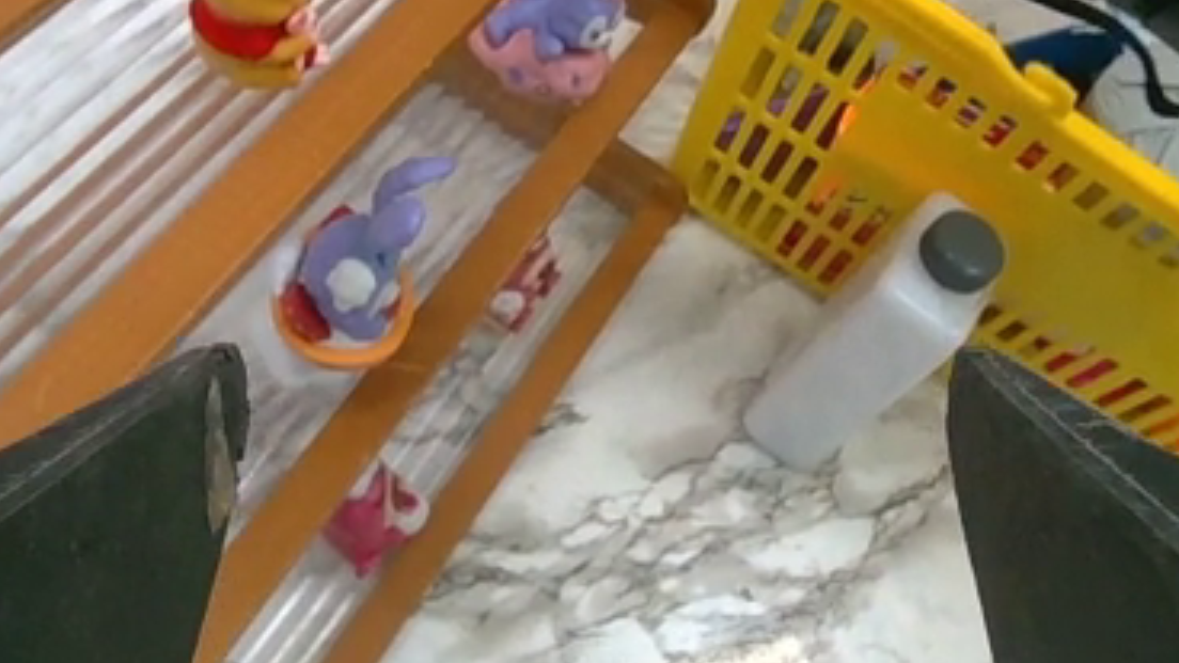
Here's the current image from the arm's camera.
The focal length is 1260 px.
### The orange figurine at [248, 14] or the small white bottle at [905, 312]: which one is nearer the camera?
The orange figurine.

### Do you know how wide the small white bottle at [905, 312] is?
53 millimeters.

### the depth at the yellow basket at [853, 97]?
583 millimeters.

